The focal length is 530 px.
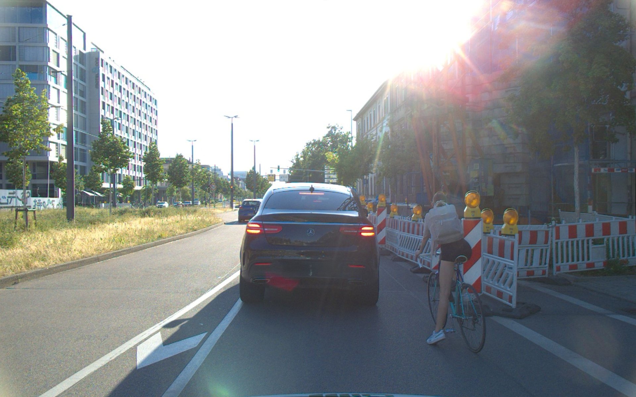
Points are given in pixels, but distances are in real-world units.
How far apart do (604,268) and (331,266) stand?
6674 millimetres

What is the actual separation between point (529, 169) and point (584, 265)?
901 centimetres

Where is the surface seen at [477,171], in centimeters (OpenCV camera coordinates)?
(433, -65, 1496)

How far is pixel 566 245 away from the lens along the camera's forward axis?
11.8m

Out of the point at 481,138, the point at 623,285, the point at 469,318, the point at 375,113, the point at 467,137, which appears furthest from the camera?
the point at 375,113

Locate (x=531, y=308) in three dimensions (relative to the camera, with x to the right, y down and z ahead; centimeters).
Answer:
(291, 151, 748)

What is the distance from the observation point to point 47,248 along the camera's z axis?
1253cm

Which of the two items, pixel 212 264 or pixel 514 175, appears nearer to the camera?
pixel 212 264

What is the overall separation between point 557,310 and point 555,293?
1507 mm

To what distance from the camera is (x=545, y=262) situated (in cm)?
1193

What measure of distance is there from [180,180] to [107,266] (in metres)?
39.6

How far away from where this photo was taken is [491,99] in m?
16.8

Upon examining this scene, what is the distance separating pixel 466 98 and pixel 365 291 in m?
9.47

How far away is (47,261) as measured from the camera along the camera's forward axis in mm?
11026

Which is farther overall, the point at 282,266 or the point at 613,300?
the point at 613,300

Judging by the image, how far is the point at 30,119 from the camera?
2018 centimetres

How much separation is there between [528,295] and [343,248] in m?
3.82

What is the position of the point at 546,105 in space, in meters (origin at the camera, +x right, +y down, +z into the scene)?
(4.90, -1.88, 11.72)

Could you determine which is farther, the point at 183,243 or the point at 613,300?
the point at 183,243

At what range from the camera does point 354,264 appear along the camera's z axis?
23.0 feet

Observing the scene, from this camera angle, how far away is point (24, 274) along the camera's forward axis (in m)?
9.37

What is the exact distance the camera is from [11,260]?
1068cm

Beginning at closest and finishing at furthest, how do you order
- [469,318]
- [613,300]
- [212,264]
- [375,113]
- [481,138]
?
[469,318] → [613,300] → [212,264] → [481,138] → [375,113]
